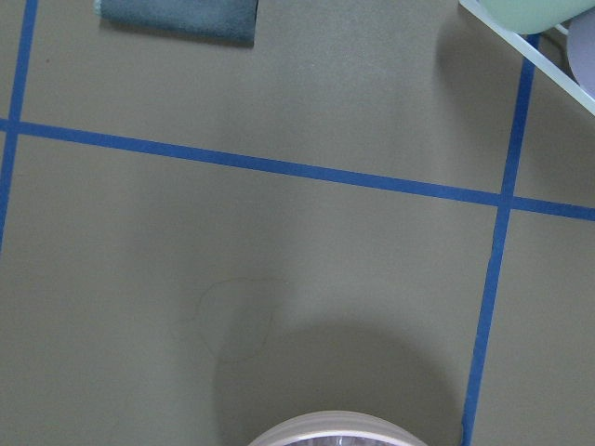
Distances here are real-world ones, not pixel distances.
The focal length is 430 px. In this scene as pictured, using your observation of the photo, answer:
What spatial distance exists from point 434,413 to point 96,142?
0.34 metres

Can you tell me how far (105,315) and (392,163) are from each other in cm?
26.0

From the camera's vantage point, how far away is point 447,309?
0.34m

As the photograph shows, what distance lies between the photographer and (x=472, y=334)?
13.33 inches

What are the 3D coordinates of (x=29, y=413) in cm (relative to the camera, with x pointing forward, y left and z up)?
(35.1, 22.1, -15.7)

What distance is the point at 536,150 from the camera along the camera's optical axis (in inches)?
13.11

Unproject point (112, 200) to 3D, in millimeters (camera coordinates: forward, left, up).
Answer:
(344, 149, 17)

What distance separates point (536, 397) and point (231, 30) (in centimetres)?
37.3

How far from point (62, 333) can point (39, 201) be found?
109 mm

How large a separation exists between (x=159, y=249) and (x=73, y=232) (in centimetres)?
7.1

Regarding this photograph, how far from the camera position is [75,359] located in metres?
0.35

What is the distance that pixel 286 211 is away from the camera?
341mm

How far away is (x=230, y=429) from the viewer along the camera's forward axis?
0.35 m

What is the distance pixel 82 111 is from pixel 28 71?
0.179 feet

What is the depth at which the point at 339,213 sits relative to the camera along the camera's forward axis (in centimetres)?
33.9

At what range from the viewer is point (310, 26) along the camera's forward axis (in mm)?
336

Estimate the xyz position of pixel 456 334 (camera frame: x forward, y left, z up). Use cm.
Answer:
(33.9, -12.5, -8.9)

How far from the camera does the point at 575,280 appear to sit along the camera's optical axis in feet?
1.10
